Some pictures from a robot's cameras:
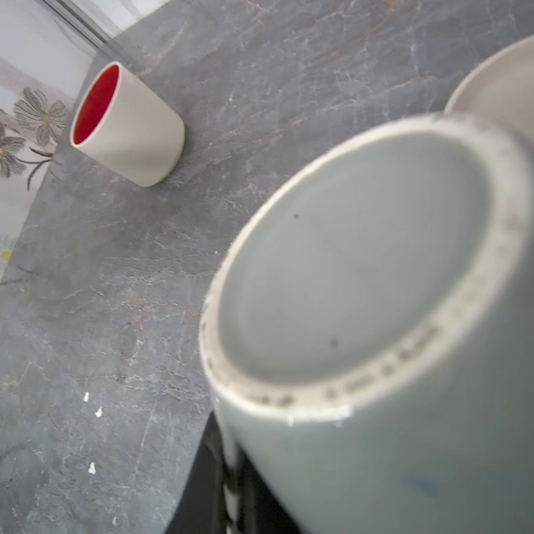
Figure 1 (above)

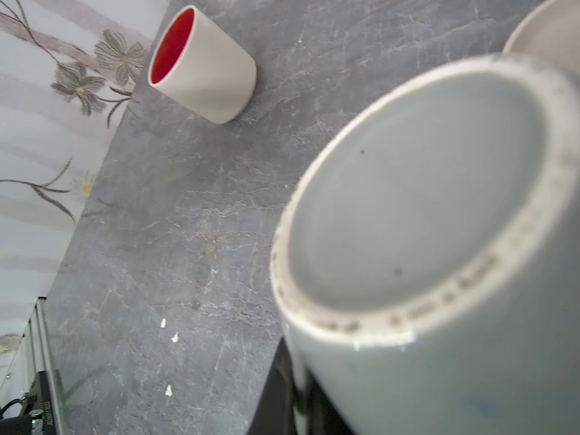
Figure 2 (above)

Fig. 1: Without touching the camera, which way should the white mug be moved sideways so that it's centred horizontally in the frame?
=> right
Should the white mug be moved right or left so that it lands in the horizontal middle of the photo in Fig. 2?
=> right
